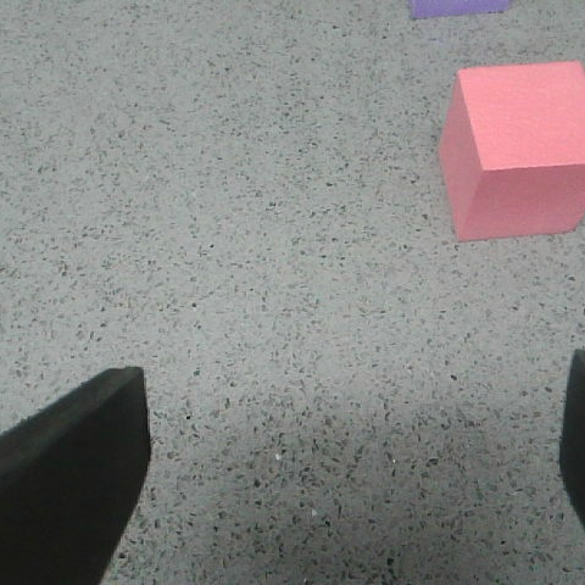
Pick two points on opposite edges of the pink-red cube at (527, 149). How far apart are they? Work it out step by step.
True size ~ 7.9 cm
Edges: (521, 65), (534, 232)
Apparent size = sqrt((534 - 521)**2 + (232 - 65)**2) = 168 px
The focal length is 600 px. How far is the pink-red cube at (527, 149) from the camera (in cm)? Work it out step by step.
Depth = focal length * true size / apparent size = 600 * 7.9 / 168 = 28.2 cm
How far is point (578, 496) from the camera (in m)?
0.101
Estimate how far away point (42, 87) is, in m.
0.340
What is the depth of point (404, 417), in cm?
25.6
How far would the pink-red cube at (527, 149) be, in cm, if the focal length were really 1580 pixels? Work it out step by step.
Depth = focal length * true size / apparent size = 1580 * 7.9 / 168 = 74.3 cm
